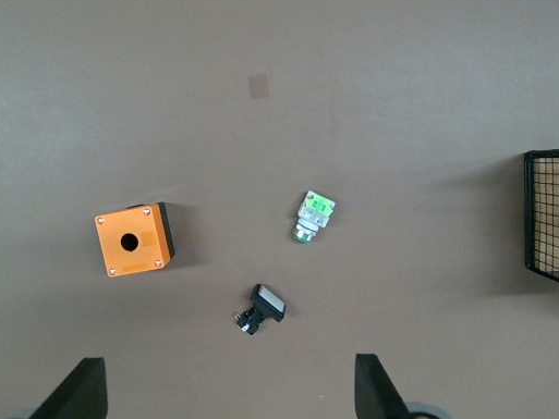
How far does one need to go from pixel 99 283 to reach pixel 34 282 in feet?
0.302

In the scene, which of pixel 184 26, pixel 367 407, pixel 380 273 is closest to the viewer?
pixel 367 407

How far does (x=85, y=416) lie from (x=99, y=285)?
18.82 inches

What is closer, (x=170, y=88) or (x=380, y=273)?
(x=170, y=88)

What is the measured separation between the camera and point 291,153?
55.3 centimetres

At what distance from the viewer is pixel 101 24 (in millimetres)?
528

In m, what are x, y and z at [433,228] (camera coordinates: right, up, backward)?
(0.203, -0.024, -0.570)

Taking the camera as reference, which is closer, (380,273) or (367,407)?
(367,407)

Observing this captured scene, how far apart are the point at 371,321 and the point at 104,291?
0.368 m

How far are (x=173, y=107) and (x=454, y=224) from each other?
401 mm

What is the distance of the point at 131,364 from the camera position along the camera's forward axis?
583 mm

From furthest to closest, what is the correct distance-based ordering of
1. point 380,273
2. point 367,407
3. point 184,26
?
point 380,273, point 184,26, point 367,407

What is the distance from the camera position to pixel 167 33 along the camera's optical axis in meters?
0.531

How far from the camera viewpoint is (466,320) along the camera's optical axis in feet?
1.922

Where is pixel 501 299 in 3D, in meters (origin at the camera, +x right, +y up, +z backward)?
(0.300, -0.122, -0.584)

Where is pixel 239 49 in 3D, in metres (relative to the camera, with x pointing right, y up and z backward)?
(-0.052, 0.205, -0.536)

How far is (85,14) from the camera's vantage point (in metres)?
0.526

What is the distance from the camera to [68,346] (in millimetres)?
578

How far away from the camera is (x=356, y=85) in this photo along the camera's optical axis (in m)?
0.545

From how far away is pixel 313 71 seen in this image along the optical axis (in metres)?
0.542

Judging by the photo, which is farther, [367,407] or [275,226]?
[275,226]

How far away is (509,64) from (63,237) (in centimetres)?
62.8

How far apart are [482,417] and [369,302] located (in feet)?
0.765
